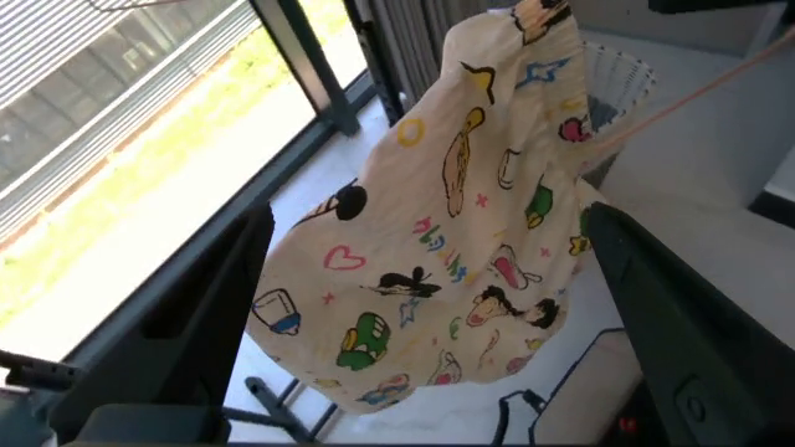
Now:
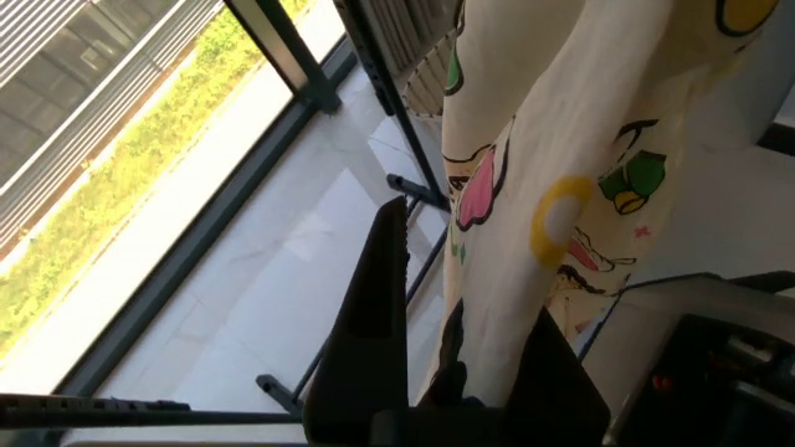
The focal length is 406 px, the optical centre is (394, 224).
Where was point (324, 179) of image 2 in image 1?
hidden
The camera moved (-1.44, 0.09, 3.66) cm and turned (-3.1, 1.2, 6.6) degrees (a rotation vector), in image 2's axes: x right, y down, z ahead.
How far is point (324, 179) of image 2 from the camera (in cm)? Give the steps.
Same point in image 1: hidden, so can't triangulate
Depth ≈ 124.4 cm
